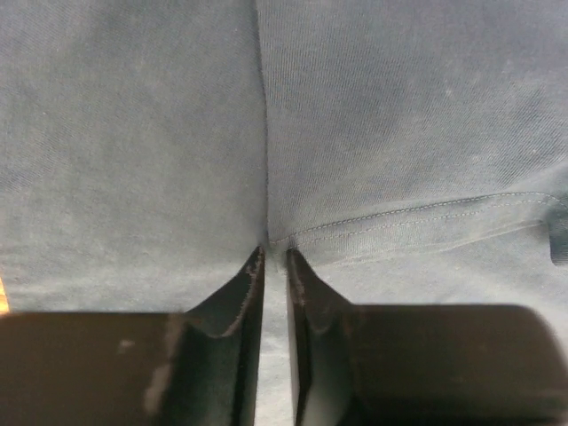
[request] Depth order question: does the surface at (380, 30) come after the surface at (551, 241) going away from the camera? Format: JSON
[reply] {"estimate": false}
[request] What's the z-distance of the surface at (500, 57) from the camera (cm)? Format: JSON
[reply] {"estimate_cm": 11.2}
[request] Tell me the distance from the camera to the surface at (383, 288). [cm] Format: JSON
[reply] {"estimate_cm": 17.3}
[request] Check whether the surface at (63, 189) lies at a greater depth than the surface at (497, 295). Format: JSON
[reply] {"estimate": false}
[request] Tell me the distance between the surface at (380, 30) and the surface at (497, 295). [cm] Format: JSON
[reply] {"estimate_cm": 15.9}
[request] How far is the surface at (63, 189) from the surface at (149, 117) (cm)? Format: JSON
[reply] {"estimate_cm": 4.0}
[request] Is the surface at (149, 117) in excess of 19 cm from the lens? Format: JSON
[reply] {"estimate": false}
